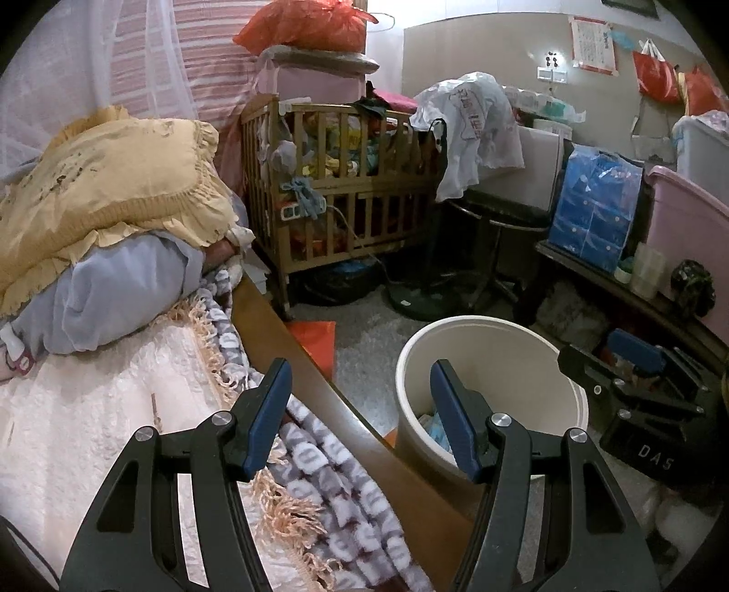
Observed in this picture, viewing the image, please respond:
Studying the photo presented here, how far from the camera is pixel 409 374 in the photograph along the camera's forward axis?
353 millimetres

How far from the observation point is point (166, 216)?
33.5 cm

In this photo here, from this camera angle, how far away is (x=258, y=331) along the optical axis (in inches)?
14.64

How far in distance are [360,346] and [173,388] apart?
2.610 feet

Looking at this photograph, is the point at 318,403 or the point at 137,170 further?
the point at 137,170

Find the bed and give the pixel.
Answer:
[319, 364]

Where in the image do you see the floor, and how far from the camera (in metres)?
(374, 333), 1.089 metres

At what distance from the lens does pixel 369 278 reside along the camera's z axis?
125.0cm

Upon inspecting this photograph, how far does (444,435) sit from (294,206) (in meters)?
0.809

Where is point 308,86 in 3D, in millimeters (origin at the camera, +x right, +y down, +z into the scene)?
(-227, -913, 952)

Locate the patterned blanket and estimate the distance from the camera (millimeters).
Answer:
[328,460], 207 millimeters

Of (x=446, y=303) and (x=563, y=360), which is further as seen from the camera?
(x=446, y=303)

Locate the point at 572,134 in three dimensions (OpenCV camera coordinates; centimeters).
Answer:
(93.2, -71.6, 81.0)

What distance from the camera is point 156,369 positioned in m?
0.281

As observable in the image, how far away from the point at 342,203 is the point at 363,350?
0.564 meters

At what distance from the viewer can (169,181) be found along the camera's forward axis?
33.4cm

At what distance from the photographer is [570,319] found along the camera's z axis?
0.776 meters

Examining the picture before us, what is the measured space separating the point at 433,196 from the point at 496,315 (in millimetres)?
635

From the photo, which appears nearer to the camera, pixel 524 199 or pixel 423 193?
pixel 524 199

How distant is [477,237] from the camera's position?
1338 mm
